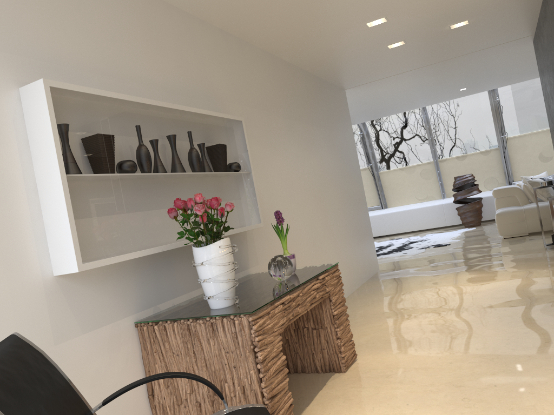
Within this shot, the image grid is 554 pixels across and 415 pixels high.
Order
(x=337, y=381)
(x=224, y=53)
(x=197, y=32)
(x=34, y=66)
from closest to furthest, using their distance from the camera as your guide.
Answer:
1. (x=34, y=66)
2. (x=337, y=381)
3. (x=197, y=32)
4. (x=224, y=53)

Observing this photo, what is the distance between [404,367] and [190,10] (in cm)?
312

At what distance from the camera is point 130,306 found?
2.72m

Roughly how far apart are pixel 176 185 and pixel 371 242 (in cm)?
495

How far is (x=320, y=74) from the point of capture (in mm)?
6375

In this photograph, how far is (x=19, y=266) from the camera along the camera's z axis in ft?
7.08

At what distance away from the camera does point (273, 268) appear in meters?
3.17

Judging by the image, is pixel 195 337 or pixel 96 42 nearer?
pixel 195 337

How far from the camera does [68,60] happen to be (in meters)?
2.62

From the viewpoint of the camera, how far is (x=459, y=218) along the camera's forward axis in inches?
466

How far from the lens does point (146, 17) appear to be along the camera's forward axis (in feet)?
10.9

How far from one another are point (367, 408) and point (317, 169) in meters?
3.46

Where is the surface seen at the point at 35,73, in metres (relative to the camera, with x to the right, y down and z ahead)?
(-1.22, -0.68, 2.41)

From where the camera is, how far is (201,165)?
3301 mm

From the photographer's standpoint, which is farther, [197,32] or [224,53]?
[224,53]

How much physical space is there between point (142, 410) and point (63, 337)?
682 mm

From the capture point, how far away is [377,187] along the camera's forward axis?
12.7 m

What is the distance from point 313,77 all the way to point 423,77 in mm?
2388

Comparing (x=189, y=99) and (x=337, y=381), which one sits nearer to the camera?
(x=337, y=381)

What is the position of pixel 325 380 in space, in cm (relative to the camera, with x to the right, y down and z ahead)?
(34, 120, 333)

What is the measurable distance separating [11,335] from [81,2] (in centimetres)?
196

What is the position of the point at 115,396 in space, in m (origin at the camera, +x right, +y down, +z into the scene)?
(-0.65, 0.76, 1.92)

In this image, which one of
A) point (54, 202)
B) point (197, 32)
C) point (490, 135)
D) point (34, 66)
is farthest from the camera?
point (490, 135)
